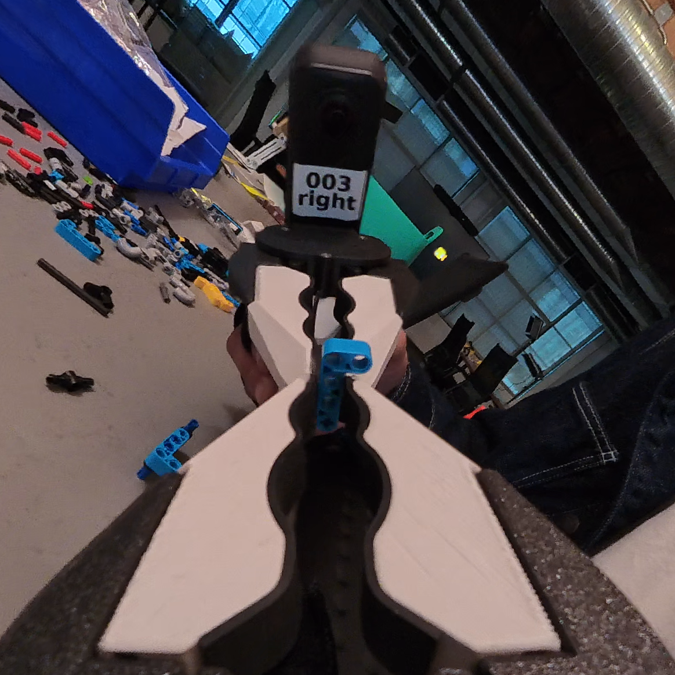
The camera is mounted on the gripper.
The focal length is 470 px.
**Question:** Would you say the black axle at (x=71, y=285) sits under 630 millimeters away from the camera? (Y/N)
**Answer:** Y

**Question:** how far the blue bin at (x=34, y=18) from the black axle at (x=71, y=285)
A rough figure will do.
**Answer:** around 323 millimeters

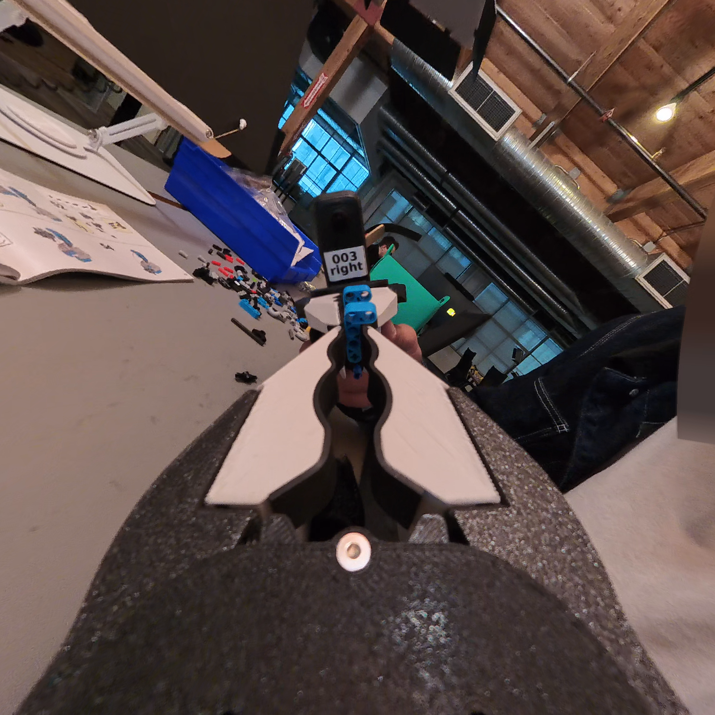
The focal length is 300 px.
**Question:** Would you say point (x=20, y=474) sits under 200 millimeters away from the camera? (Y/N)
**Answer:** Y

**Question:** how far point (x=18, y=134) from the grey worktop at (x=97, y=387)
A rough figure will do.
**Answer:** around 367 millimeters

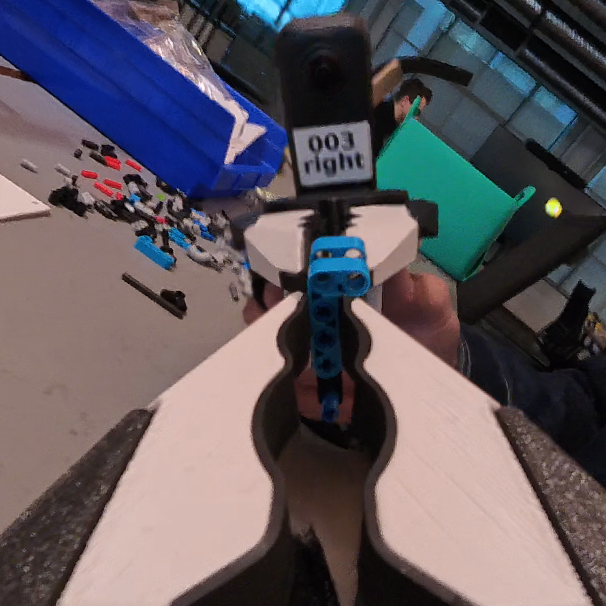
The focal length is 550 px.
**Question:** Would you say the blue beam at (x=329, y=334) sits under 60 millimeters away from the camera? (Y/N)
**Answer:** N

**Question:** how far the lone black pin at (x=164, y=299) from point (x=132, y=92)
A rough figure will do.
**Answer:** around 304 millimeters

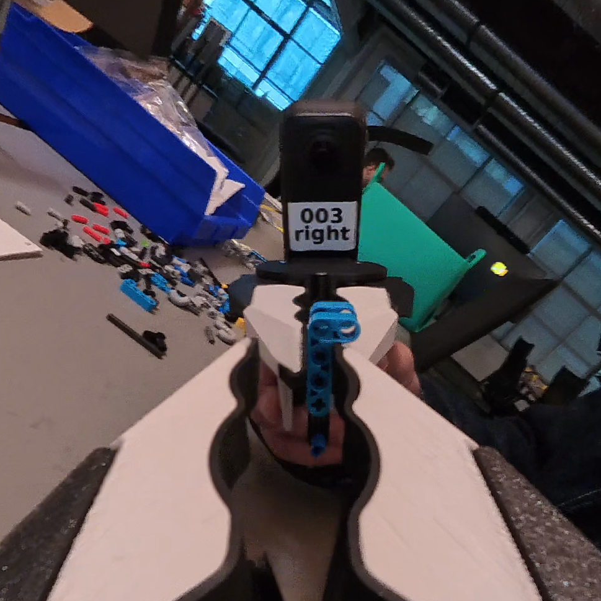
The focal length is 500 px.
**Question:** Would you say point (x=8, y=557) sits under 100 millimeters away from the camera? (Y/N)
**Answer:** Y

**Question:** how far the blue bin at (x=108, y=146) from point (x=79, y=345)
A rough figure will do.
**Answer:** around 350 millimeters

